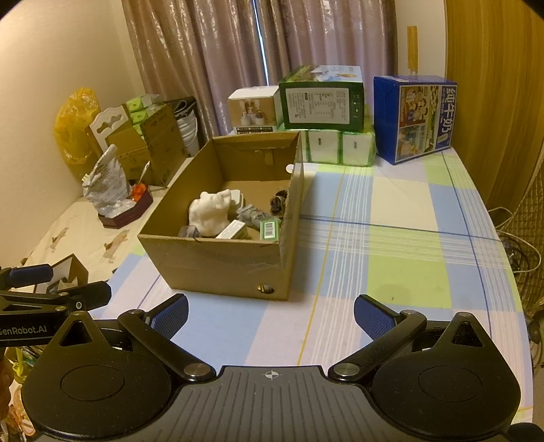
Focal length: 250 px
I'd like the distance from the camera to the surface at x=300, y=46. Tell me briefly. 1.215 meters.
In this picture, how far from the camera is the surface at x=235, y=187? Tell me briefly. 0.620 meters, roughly.
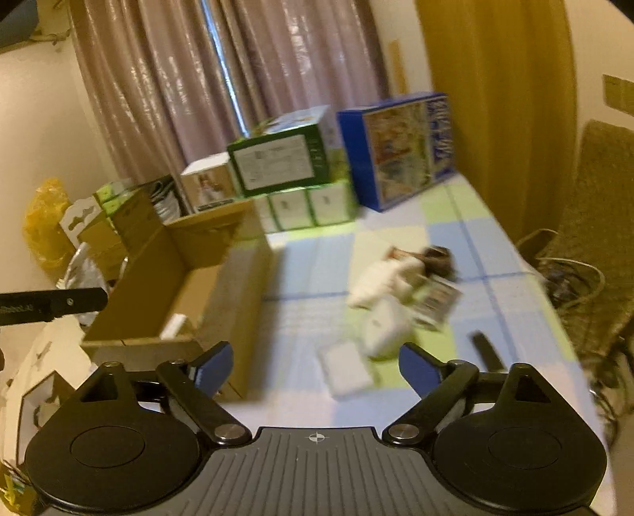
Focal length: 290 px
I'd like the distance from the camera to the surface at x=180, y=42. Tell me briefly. 1.155 meters.
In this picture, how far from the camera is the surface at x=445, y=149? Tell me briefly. 0.647 meters, roughly.
